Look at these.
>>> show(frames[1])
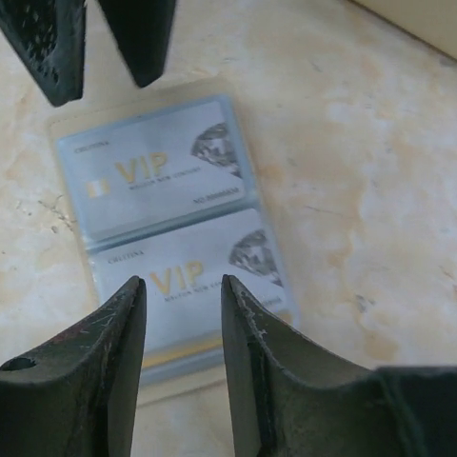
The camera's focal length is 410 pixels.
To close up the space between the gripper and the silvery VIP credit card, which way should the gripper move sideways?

left

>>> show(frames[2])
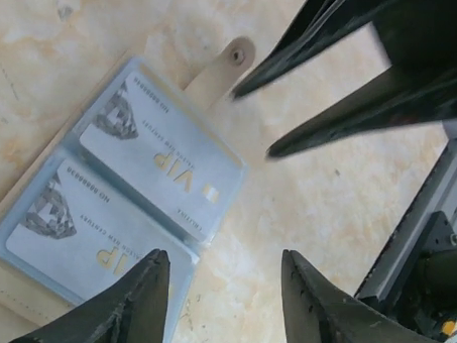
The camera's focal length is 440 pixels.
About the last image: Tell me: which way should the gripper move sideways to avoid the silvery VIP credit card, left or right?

right

